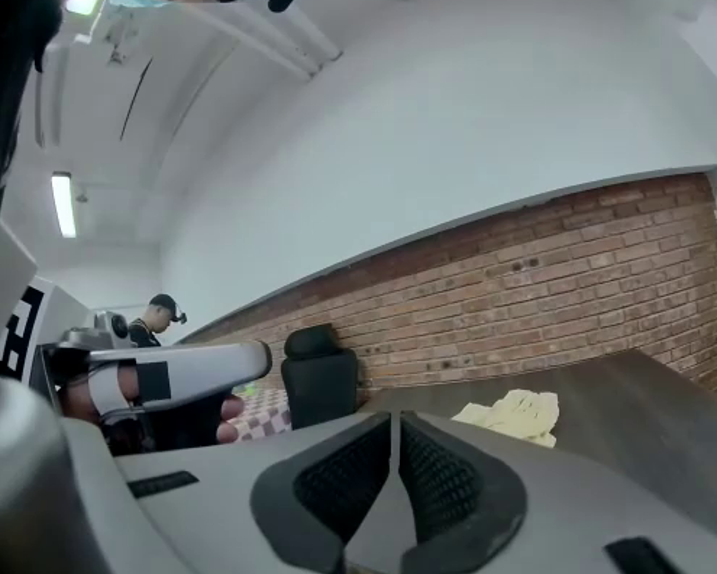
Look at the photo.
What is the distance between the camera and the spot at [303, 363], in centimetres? 118.8 cm
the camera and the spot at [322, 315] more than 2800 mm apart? no
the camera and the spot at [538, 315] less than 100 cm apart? yes
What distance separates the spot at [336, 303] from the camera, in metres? 1.215 m
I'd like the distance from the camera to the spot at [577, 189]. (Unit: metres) 0.514 m
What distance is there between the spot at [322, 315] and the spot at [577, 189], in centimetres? 133.9 cm
